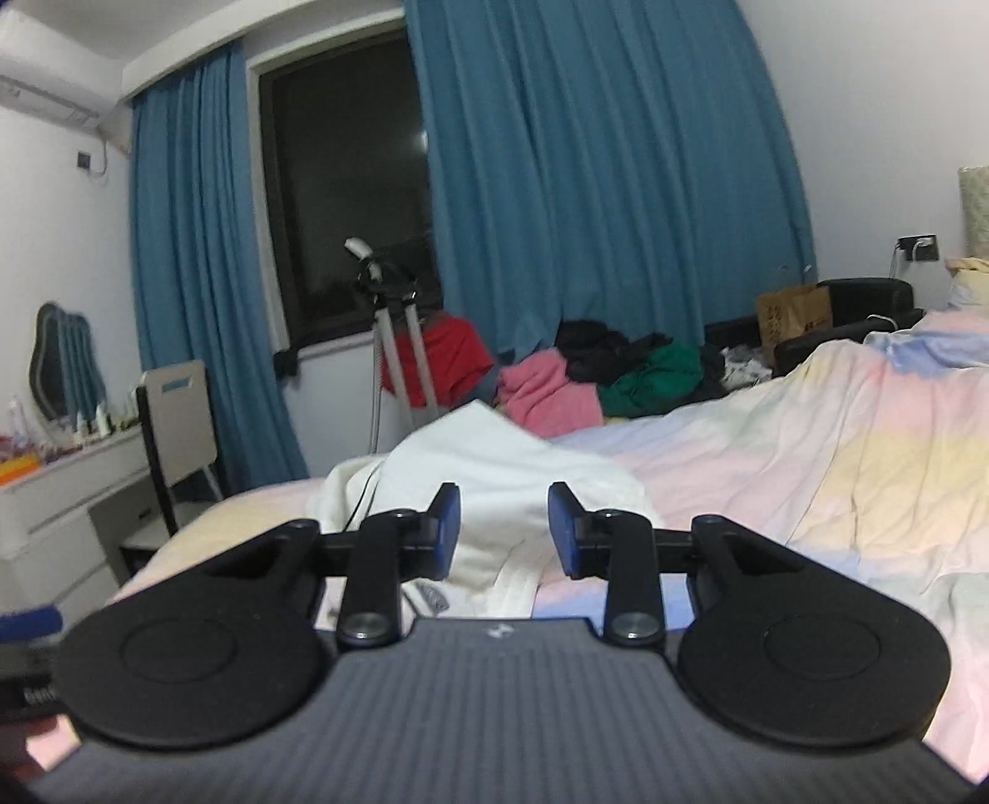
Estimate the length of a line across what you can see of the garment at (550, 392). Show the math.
True span ~ 29.8 cm
Opposite edges: (502, 405), (589, 383)
Span in the image = sqrt((589 - 502)**2 + (405 - 383)**2) = 90 px
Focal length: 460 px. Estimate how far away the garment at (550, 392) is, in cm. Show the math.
Depth = focal length * true span / span in the image = 460 * 29.8 / 90 = 152.3 cm
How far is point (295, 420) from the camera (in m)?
2.00
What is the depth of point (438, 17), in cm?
151.9
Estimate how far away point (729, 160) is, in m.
1.47
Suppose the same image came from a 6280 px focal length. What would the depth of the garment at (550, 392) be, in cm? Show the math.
Depth = focal length * true span / span in the image = 6280 * 29.8 / 90 = 2079.4 cm
